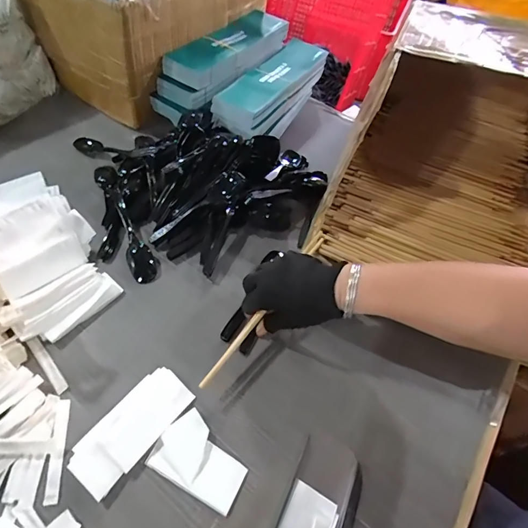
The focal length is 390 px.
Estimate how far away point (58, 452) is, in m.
0.385
